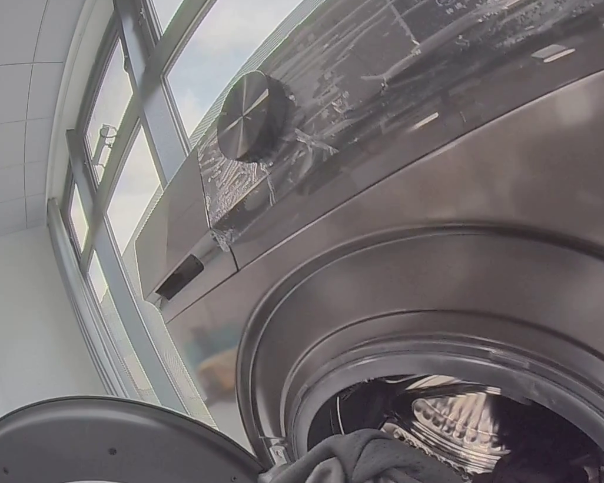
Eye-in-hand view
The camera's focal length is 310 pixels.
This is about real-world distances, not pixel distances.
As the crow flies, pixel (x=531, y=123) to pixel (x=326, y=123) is 102 mm.
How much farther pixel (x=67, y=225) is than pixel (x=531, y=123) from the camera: 3200 mm.
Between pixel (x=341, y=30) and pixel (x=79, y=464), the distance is 418 mm.
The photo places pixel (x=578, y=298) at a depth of 106 mm.
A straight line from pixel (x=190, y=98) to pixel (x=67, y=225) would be 2992 mm long.
